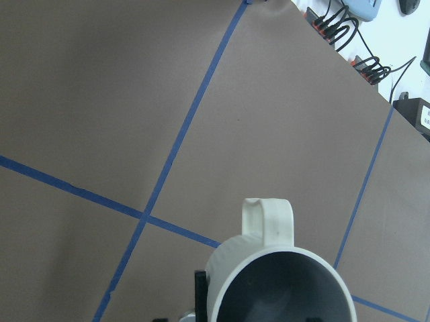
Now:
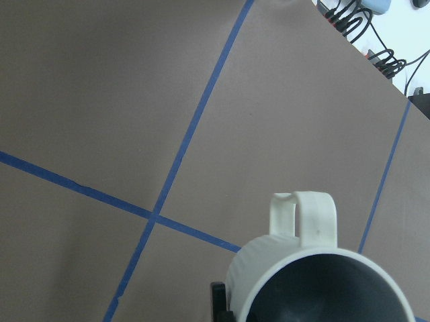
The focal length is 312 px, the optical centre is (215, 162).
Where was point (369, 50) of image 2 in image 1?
[357, 56]
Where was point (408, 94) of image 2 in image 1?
[393, 99]
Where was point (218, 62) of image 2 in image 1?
[208, 70]
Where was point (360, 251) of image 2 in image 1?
[340, 249]
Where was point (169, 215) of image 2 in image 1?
[159, 215]
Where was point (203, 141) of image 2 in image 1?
[193, 145]
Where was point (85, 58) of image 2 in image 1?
[81, 67]
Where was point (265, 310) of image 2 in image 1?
[241, 306]
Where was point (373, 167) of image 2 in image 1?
[356, 170]
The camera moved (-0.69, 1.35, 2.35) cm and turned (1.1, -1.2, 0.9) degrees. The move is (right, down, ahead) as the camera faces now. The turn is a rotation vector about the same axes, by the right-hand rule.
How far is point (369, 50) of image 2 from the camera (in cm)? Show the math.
In image 1: (357, 56)
Lens distortion: small
Corrected for the turn = (357, 56) rotated by (-1.1, 1.2, -0.9) degrees = (362, 59)
Disparity in y = 59 - 50 = 9 px, too small to triangulate
Estimated depth ≈ 69.5 cm
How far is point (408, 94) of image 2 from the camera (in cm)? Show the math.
In image 1: (393, 99)
Lens distortion: small
Corrected for the turn = (393, 99) rotated by (-1.1, 1.2, -0.9) degrees = (400, 102)
Disparity in x = 400 - 408 = -8 px, too small to triangulate
Estimated depth ≈ 80.0 cm
